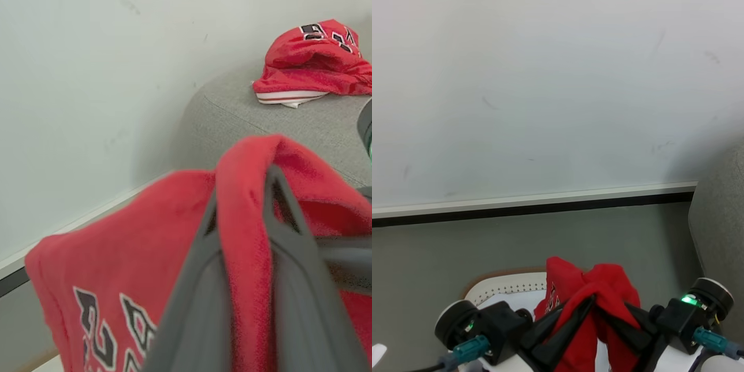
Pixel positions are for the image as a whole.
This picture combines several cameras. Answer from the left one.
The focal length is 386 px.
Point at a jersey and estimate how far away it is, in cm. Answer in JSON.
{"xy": [316, 61], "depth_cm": 56.6}
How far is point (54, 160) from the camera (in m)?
0.630
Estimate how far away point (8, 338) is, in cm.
59.9
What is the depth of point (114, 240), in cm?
12.6
